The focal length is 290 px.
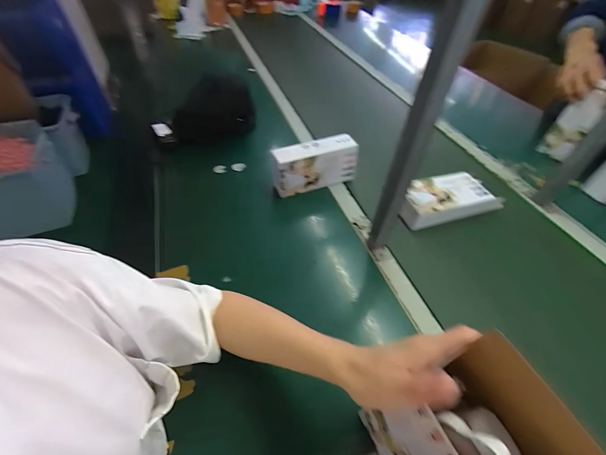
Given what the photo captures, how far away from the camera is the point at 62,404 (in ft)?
0.64

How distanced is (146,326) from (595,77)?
1.07 meters

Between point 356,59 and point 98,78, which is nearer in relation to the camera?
point 356,59

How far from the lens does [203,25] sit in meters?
1.52

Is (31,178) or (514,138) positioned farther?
(31,178)

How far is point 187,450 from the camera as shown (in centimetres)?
37.6

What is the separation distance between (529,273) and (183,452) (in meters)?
0.65

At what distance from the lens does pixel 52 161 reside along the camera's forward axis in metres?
1.49

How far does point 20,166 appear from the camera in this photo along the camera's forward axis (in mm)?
1383

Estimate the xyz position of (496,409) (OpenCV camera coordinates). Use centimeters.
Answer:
(16.0, 15.0, 23.5)

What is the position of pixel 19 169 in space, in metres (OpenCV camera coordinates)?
(-1.338, -0.273, 1.385)

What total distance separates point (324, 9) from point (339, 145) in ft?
5.23

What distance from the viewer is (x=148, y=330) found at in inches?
11.68

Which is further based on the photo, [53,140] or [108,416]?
[53,140]

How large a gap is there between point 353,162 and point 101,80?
6.723ft

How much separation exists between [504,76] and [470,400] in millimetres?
1879

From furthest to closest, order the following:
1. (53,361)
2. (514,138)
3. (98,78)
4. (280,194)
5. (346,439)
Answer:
(98,78) → (514,138) → (280,194) → (346,439) → (53,361)

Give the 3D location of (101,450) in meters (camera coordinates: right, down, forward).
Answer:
(-0.148, 0.164, 0.214)

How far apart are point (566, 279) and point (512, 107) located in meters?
0.76

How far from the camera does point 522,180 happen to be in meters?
0.76

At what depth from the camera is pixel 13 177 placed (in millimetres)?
1384

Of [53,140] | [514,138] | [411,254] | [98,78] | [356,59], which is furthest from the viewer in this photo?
[98,78]

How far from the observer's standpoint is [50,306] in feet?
0.69
